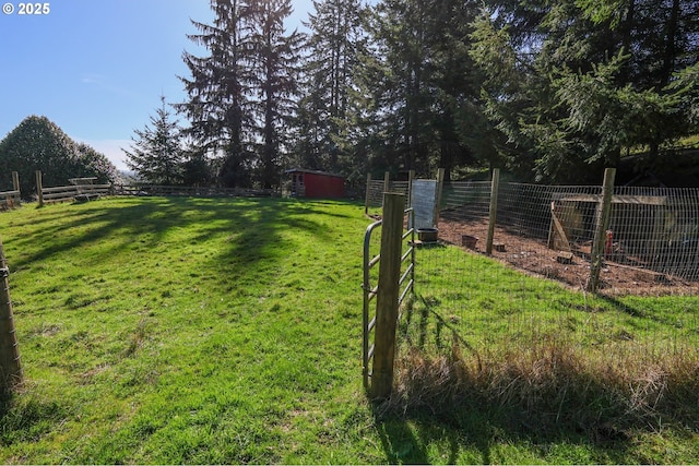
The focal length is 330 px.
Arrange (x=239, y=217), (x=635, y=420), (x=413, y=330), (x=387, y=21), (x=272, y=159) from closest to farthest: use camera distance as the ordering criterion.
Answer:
(x=635, y=420)
(x=413, y=330)
(x=239, y=217)
(x=387, y=21)
(x=272, y=159)

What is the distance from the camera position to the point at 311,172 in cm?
2377

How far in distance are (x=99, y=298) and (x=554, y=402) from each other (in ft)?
19.0

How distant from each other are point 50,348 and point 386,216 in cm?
388

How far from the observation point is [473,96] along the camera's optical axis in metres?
17.5

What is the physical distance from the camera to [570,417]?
242 centimetres

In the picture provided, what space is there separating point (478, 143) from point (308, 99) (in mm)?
19929

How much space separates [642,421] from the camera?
2.35m

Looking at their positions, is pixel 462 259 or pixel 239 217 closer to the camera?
pixel 462 259

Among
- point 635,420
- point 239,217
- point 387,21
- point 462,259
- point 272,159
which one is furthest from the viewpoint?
point 272,159

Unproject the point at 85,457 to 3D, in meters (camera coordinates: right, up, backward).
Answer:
(-1.72, -1.47, -2.12)

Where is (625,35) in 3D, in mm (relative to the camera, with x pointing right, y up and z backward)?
(7769, 5569, -9172)

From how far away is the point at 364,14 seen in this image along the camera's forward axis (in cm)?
2050

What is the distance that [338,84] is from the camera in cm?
2931

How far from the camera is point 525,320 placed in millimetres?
3789

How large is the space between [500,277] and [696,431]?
3.09m

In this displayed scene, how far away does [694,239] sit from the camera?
5.82 metres

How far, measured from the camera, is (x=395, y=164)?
2102cm

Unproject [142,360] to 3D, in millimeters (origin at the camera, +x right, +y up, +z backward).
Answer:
(-2070, -1278, -3256)

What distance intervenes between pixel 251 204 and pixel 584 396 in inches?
592

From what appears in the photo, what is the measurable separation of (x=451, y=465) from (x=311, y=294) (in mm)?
3067

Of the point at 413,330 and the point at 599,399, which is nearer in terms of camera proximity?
the point at 599,399

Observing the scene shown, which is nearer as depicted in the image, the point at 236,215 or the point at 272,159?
the point at 236,215
